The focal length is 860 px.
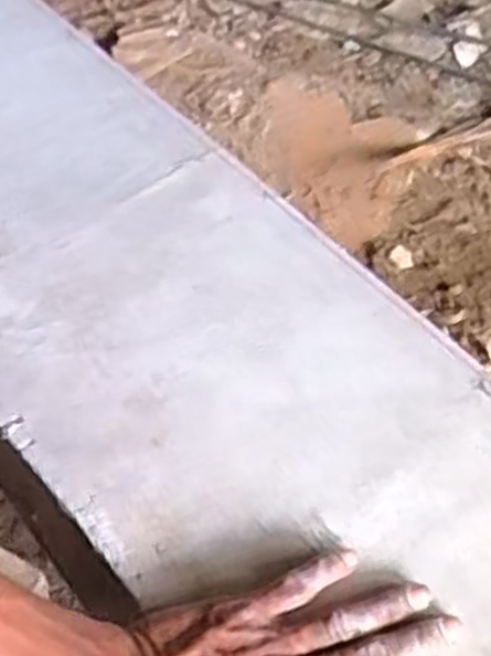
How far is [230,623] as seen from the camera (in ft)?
1.37

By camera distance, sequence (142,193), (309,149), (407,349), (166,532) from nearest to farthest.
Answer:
(166,532) → (407,349) → (142,193) → (309,149)

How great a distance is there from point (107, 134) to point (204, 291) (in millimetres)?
172

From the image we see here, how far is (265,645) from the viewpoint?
0.41 m

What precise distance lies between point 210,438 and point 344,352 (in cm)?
10.0

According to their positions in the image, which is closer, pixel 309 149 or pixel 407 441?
pixel 407 441

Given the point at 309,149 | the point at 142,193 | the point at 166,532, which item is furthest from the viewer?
the point at 309,149

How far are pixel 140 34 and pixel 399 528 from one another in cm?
76.2

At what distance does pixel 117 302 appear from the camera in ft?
1.90

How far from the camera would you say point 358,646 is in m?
0.41

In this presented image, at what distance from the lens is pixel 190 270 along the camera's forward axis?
0.58 m

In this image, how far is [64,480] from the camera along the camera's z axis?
0.49 meters

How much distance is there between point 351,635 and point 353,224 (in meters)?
0.49

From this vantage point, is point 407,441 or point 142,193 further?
point 142,193

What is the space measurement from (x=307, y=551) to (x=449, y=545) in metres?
0.08

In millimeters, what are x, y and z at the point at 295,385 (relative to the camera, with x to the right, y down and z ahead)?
(31, 36, 523)

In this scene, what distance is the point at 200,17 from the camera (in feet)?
3.48

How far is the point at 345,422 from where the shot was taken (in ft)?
1.66

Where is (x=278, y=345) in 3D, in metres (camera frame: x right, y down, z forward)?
(0.022, 0.011, 0.543)

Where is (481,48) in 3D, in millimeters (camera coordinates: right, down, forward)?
(273, -323, 979)

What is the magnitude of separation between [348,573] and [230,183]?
30.9 cm

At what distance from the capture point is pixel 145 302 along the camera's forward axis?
1.879ft

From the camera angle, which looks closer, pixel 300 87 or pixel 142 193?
pixel 142 193
